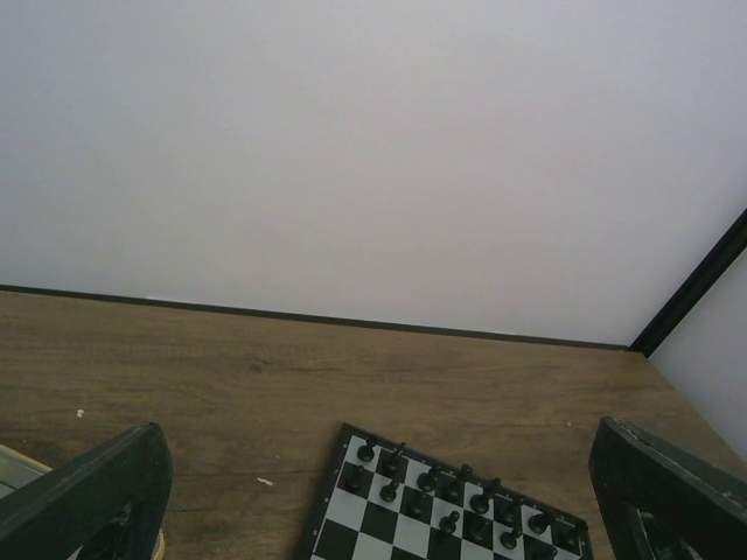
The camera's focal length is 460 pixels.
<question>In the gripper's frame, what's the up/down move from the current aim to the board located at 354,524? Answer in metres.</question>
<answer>0.289 meters down</answer>
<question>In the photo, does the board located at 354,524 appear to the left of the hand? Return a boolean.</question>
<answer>true</answer>
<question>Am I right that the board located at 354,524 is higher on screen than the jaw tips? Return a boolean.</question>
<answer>false</answer>
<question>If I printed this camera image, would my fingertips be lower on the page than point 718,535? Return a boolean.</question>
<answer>false</answer>
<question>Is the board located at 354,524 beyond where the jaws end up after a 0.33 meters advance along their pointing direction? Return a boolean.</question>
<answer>false</answer>
